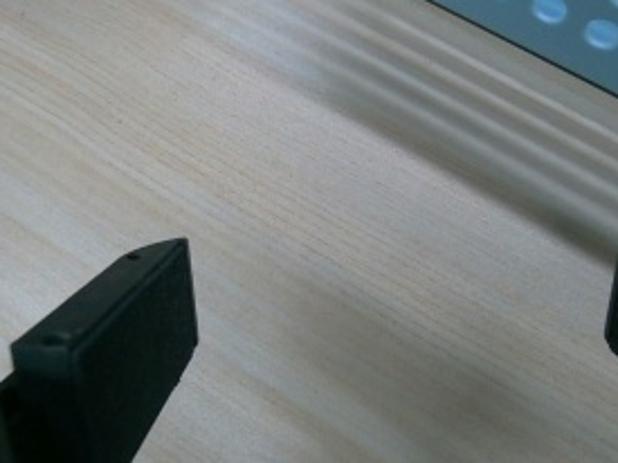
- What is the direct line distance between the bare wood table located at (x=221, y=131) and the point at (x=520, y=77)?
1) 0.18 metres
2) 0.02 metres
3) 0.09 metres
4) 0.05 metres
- 3
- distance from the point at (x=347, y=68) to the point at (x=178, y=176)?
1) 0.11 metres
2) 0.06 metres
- 2
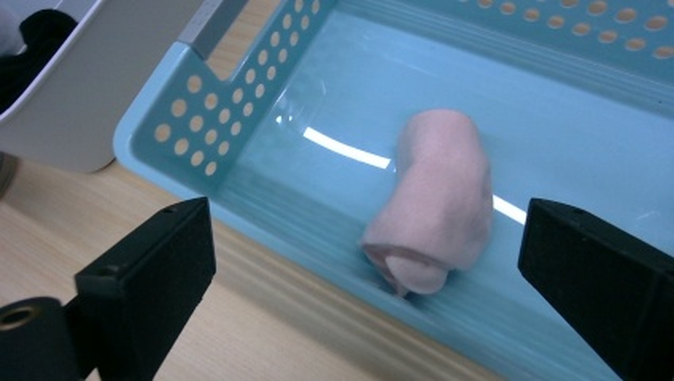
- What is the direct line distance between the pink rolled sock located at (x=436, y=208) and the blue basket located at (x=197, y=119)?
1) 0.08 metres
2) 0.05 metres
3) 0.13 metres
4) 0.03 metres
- 3
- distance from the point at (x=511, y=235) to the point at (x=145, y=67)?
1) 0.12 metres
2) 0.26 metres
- 2
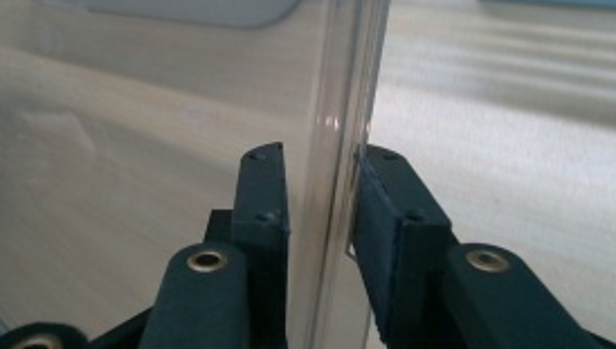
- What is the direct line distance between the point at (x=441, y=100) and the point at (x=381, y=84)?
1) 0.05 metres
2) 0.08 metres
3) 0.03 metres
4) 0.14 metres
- 3
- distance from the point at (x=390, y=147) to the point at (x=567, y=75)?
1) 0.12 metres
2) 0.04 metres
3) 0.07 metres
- 3
